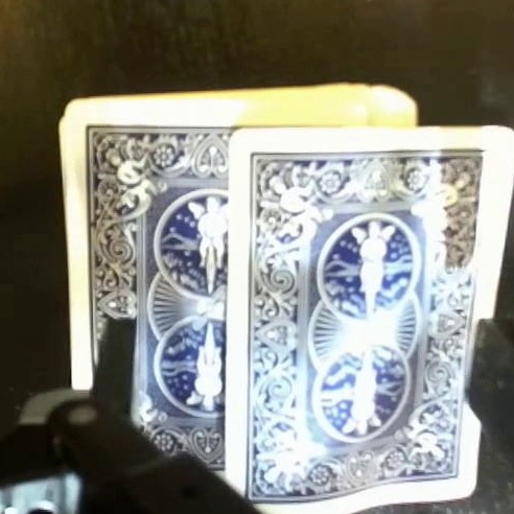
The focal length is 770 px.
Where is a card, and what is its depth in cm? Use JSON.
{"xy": [370, 205], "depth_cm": 16.3}
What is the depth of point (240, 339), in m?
0.17
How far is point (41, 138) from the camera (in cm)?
17.3
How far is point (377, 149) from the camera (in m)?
0.16
